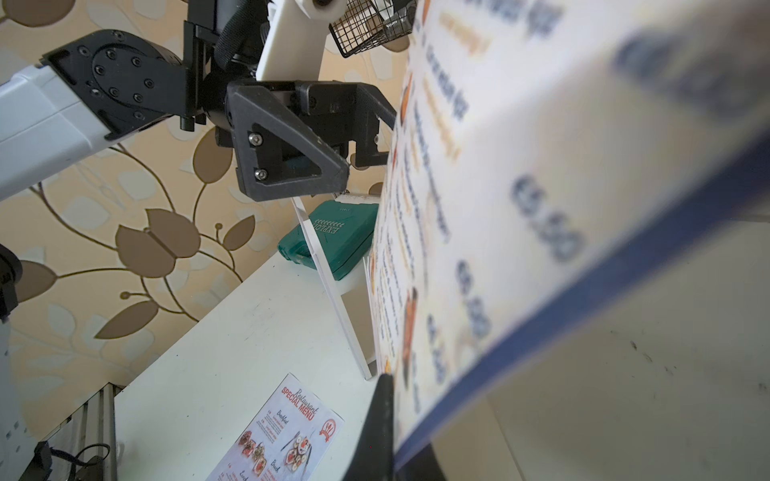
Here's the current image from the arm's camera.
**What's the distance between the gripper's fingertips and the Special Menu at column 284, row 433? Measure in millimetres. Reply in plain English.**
Measured at the fingertips, my distance to the Special Menu at column 284, row 433 is 371 millimetres.

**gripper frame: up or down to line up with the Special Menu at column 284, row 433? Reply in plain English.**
In the end effector's frame, pointing straight at the Special Menu at column 284, row 433 requires the gripper to move down.

